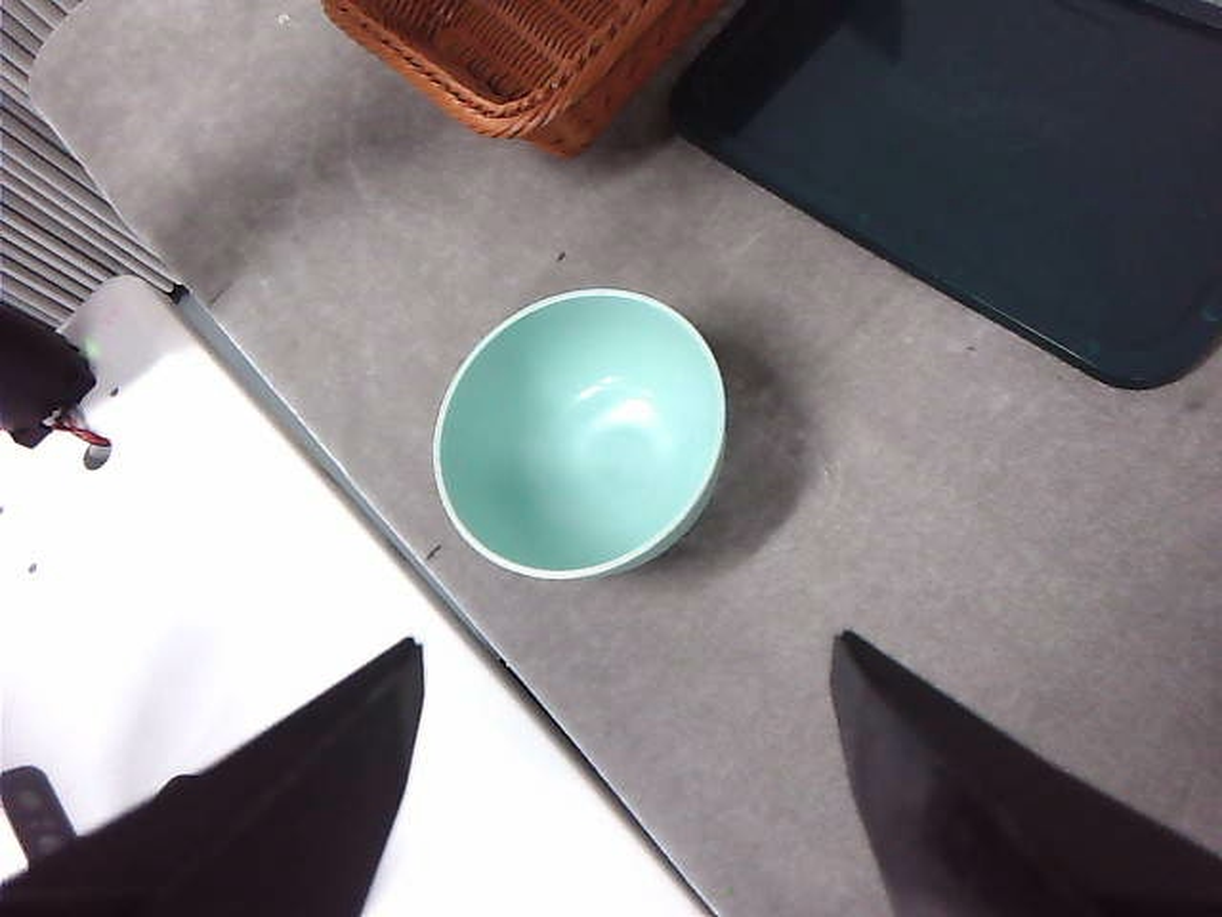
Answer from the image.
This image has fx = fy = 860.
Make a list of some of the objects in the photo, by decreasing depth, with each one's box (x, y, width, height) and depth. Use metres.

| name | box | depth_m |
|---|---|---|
| brown wicker basket | [323, 0, 399, 157] | 0.465 |
| mint green bowl | [433, 288, 293, 291] | 0.385 |
| dark rectangular tray | [674, 0, 548, 388] | 0.362 |

